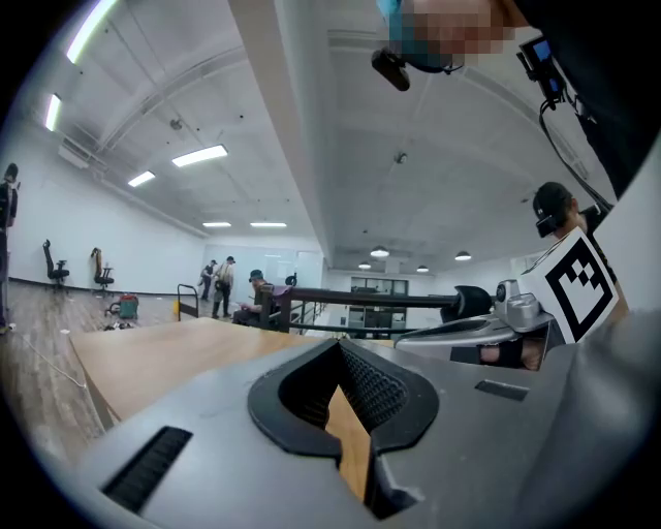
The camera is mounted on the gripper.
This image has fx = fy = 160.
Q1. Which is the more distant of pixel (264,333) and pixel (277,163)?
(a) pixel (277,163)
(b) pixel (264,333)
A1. a

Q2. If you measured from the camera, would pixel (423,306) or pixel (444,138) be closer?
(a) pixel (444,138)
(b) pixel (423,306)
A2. b

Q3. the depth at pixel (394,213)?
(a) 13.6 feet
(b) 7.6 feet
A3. a

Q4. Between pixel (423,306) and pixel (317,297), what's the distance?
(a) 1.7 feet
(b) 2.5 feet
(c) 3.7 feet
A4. b

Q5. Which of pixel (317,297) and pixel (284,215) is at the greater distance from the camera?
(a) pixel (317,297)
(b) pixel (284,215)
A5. b

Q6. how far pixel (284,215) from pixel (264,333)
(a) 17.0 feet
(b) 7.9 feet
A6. a

